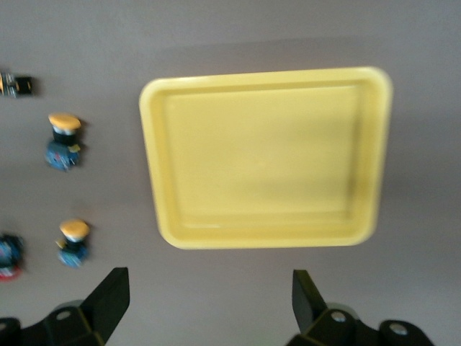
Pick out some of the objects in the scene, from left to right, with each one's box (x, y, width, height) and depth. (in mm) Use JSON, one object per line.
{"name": "small blue figurine", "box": [0, 234, 24, 47], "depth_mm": 494}
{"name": "small blue figurine", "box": [45, 113, 36, 59], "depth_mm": 411}
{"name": "small blue figurine", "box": [57, 219, 32, 48], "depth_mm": 476}
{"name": "yellow plastic tray", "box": [140, 67, 252, 182], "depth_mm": 425}

